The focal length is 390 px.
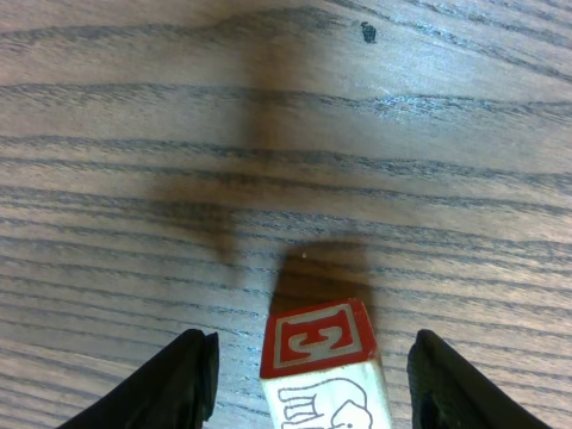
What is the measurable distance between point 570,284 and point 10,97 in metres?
0.170

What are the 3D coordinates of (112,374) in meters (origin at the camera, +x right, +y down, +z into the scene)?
(-0.057, 0.053, 0.130)

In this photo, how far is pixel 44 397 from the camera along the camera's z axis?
133 millimetres

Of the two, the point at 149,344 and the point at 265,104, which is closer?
the point at 265,104

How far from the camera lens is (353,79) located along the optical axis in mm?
101

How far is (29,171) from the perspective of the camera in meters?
0.111

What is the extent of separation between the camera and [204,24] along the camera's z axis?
98mm

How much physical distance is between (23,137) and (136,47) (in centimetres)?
4.1

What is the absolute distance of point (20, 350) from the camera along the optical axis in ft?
0.420

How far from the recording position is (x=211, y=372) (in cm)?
10.0

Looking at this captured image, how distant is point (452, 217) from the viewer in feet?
0.361

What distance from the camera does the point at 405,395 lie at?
0.128m

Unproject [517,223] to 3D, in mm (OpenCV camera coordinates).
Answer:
(68, 3, 110)

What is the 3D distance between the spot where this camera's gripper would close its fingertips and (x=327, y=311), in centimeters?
2.0

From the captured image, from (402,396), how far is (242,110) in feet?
0.345

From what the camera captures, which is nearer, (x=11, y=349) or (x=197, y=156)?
(x=197, y=156)

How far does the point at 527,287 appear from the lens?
11.5 centimetres

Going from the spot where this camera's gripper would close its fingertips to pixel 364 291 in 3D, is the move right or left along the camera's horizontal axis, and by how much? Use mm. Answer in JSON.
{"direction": "right", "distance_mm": 21}

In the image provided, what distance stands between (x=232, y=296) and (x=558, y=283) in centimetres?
10.0

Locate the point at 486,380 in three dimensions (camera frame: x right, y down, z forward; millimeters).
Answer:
(36, 30, 67)

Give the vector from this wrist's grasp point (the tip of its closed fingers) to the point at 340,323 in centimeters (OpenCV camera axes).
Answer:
(1.2, -0.4, 1.0)

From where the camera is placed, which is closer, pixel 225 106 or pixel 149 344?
pixel 225 106

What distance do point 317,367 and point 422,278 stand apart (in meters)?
0.045

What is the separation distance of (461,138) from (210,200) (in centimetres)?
7.2

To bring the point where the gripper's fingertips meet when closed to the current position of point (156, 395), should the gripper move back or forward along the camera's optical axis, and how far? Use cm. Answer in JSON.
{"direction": "back", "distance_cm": 2.8}
